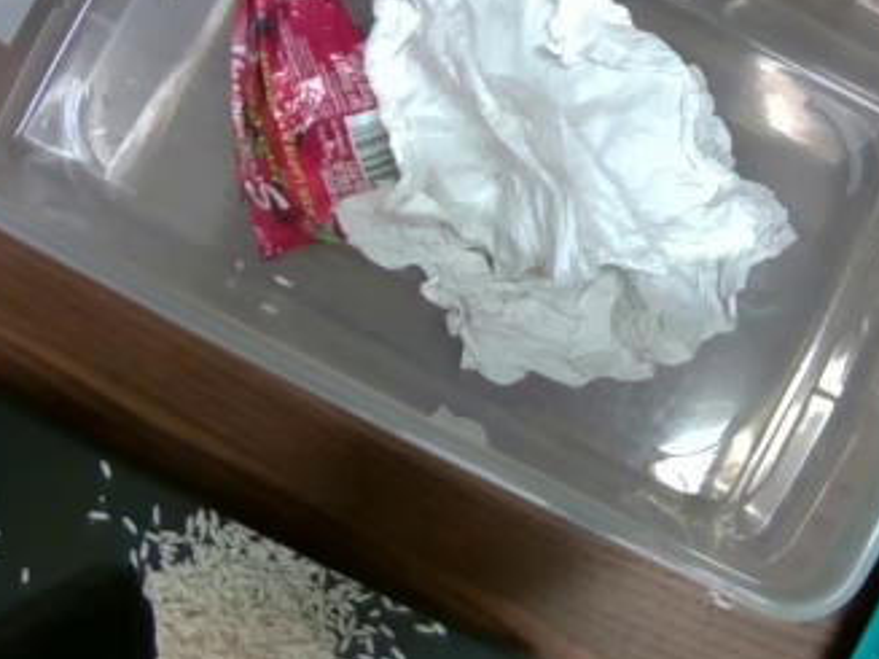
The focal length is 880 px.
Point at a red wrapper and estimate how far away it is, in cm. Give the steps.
Position in the image: (307, 125)
Edge pixels: (231, 55), (357, 24)
Span in pixels = sqrt((357 - 231)**2 + (55 - 24)**2) = 130 px
Physical span ~ 4.4 cm
Distance = focal length * physical span / span in pixels = 880 * 4.4 / 130 = 29.8 cm
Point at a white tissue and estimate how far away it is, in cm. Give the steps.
Position in the image: (581, 227)
Edge pixels: (425, 270), (669, 47)
Span in pixels = sqrt((669 - 425)**2 + (270 - 47)**2) = 331 px
Physical span ~ 11.5 cm
Distance = focal length * physical span / span in pixels = 880 * 11.5 / 331 = 30.6 cm
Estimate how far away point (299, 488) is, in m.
0.31
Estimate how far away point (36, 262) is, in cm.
32.1
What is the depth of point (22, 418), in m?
0.31
